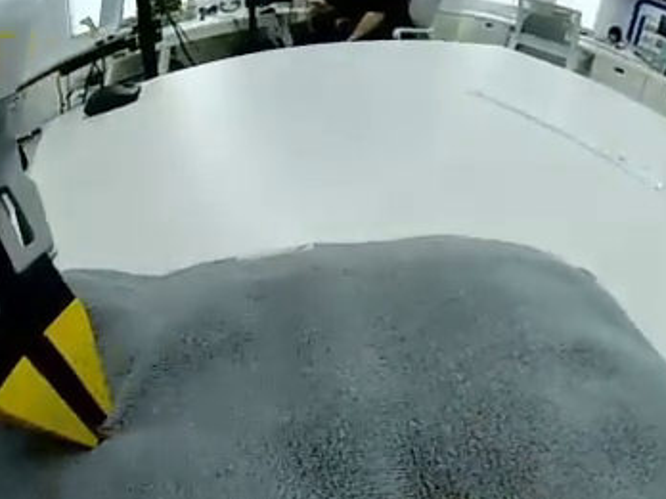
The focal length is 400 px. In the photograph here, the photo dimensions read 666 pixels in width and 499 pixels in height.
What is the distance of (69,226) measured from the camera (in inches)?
10.55

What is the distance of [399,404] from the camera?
4.94 inches

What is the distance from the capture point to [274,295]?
0.568ft

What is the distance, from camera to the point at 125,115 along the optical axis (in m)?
0.497

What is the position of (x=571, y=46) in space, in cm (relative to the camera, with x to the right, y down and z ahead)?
(144.2, -144.8, 209.3)

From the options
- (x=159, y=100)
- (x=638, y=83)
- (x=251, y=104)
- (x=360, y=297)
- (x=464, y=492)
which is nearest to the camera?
(x=464, y=492)

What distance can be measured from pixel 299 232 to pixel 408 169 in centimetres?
11.6

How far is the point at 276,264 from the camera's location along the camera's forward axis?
195mm

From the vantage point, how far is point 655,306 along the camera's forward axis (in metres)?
0.188

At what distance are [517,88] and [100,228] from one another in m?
0.621

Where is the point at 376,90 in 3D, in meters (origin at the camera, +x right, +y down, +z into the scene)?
(0.048, -0.209, 0.497)

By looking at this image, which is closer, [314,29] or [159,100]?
[159,100]

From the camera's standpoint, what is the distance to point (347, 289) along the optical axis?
0.172 metres

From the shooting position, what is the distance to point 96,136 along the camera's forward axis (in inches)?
17.33

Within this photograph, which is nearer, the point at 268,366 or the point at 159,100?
the point at 268,366

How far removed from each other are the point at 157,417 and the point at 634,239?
32.3cm

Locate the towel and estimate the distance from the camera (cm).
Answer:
(402,389), 13.0 cm

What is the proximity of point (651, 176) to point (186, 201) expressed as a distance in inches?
18.74
